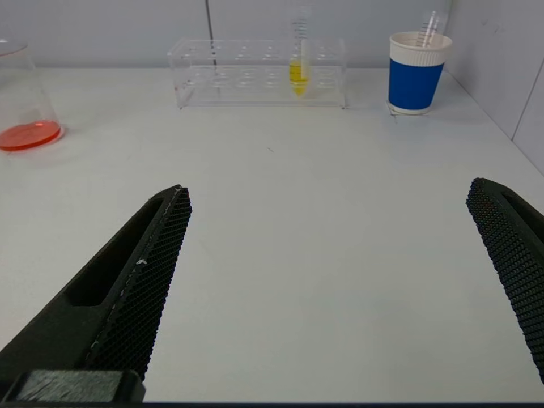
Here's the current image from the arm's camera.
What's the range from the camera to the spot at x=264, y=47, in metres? Approximately 0.658 m
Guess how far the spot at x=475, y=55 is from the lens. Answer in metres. Approximately 0.523 m
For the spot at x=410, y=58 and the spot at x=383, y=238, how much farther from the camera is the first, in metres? Approximately 0.135 m
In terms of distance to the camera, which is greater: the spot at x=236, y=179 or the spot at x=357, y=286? The spot at x=236, y=179
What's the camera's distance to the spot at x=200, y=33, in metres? Approximately 0.652 m
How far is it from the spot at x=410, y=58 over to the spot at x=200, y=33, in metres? Approximately 0.378 m
